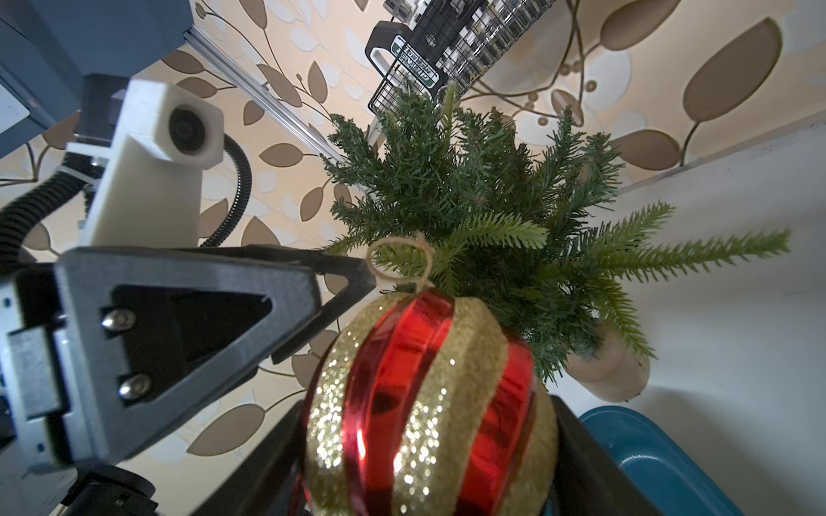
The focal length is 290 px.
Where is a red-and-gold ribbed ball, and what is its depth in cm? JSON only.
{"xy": [431, 420], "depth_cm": 6.2}
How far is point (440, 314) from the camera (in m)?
0.08
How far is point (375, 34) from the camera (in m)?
0.38
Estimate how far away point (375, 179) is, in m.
0.24
